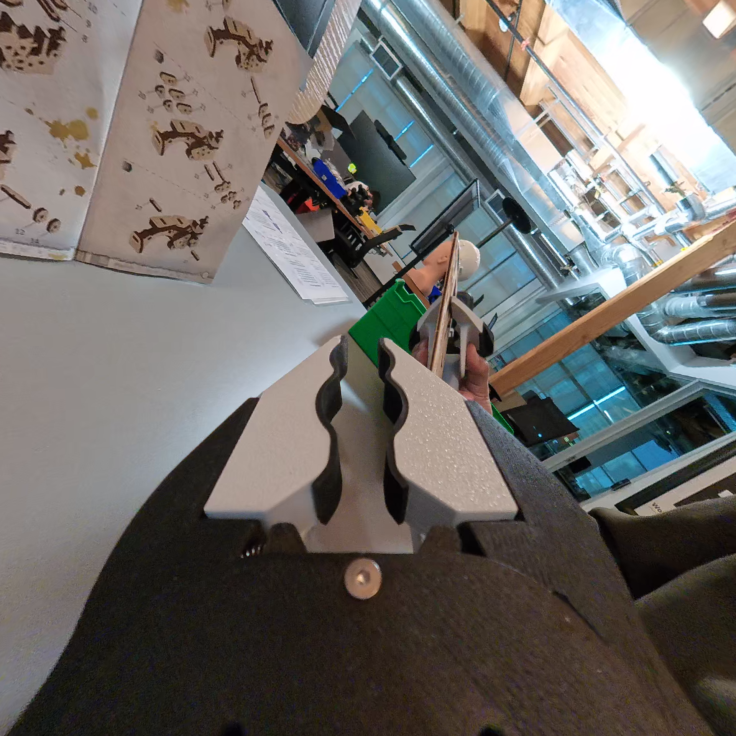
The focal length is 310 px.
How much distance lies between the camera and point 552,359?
2.644m

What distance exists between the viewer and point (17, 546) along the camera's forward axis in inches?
3.38

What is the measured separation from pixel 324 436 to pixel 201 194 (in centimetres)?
19.1

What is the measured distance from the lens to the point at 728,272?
216.6cm

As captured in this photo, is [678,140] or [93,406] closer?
[93,406]

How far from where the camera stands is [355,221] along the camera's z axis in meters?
3.134

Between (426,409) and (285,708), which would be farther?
(426,409)

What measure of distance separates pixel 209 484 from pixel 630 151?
15.375 feet

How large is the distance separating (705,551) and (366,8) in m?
7.345

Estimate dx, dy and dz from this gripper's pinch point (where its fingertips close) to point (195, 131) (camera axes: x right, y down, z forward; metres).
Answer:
(-0.095, -0.116, 0.017)

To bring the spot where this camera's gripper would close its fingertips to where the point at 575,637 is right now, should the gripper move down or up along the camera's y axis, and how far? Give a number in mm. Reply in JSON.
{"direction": "down", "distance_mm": 53}

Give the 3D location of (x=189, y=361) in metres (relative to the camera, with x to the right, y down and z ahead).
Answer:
(-0.103, -0.004, 0.178)

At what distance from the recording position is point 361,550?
19.6cm

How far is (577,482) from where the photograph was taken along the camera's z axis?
4.654 meters

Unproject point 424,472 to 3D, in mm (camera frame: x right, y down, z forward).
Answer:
(13, 24, 72)

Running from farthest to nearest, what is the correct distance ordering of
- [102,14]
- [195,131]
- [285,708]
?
[195,131] > [102,14] > [285,708]

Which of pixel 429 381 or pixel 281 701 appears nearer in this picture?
pixel 281 701

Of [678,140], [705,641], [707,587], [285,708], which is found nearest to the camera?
[285,708]

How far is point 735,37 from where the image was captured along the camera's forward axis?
1.860 meters

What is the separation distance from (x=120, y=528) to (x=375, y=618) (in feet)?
0.351

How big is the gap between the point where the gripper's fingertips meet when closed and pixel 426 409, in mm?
70

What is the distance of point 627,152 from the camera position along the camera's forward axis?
318.0cm

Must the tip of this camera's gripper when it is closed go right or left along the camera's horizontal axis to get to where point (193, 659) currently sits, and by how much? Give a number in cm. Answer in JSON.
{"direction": "left", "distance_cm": 2.4}

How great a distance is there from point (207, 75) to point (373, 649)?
23.9 cm

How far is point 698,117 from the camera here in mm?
1824

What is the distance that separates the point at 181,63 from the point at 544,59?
16.169 feet

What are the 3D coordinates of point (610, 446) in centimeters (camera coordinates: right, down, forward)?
(347.1, 112.6, 441.3)
